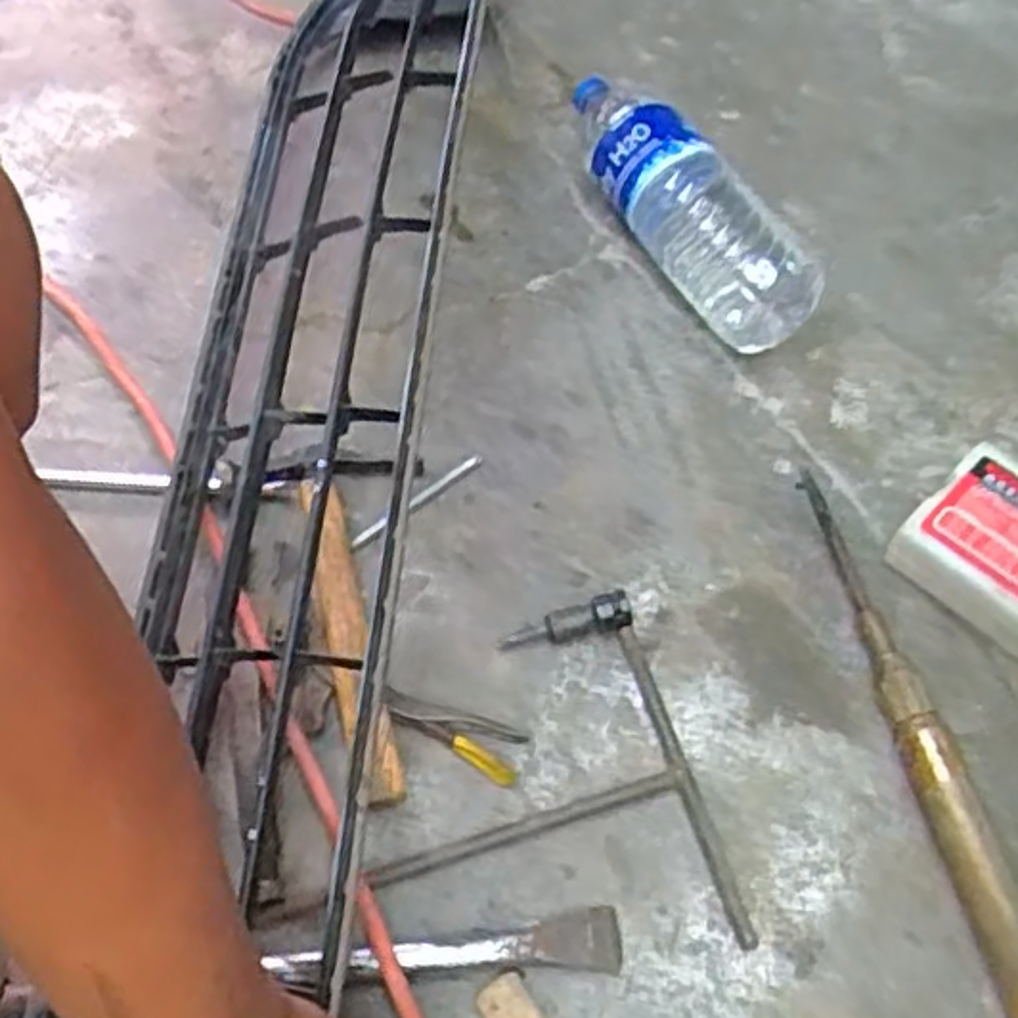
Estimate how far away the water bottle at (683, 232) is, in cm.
75.9
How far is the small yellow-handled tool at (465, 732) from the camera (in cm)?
59.7
